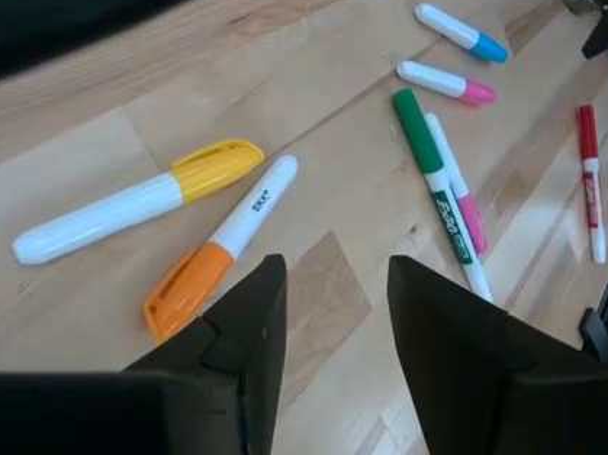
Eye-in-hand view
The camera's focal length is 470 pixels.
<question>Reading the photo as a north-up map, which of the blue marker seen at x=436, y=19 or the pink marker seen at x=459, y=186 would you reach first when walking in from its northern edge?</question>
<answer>the blue marker</answer>
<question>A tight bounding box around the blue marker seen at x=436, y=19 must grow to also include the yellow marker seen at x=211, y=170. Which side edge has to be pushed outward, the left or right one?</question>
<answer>left</answer>
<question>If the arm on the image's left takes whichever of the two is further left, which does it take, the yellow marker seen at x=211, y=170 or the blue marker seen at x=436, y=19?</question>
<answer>the yellow marker</answer>
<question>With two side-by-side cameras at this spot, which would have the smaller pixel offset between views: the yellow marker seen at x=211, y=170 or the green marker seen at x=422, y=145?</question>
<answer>the green marker</answer>
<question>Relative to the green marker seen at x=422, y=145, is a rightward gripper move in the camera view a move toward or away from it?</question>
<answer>toward</answer>
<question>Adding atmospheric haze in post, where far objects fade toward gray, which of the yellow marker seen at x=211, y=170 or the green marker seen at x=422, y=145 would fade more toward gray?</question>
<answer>the green marker</answer>
